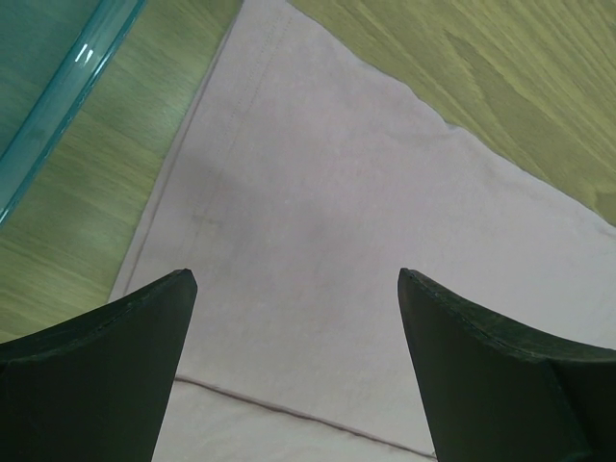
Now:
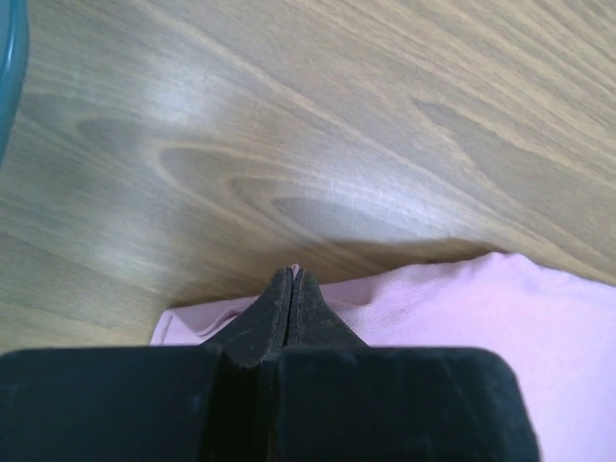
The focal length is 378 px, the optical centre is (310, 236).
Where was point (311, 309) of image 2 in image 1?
on the gripper
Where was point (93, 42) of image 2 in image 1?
out of view
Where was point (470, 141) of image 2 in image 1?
[482, 78]
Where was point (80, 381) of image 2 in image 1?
on the gripper
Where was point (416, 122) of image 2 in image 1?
[445, 50]
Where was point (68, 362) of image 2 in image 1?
on the gripper
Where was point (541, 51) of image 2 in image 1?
[544, 18]
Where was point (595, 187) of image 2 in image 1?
[570, 141]
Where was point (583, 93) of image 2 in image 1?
[570, 61]
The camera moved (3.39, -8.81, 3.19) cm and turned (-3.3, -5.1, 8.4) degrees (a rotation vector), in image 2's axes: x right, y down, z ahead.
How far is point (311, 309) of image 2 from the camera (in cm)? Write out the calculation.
Same point in image 1: it moves with the camera, so can't triangulate
Depth by eye ≈ 9.9 cm
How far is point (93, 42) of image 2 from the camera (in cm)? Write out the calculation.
Same point in image 1: out of view, so can't triangulate
Depth by eye ≈ 15.6 cm
